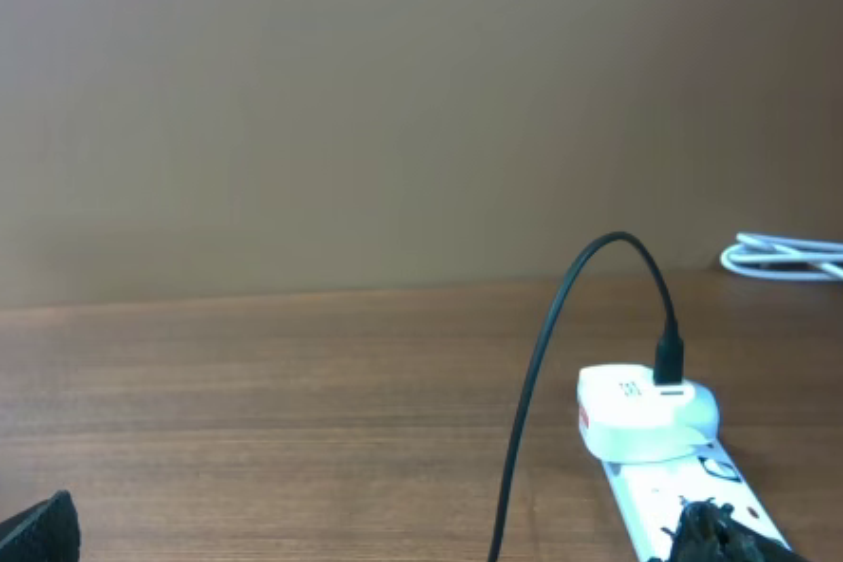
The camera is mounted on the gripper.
**Question:** How far sideways must you move the gripper to be aligned with the white adapter located at (650, 424)?
**Answer:** Right 143 millimeters

**Question:** remaining end effector advance to the white adapter located at (650, 424)?
**Answer:** 198 millimeters

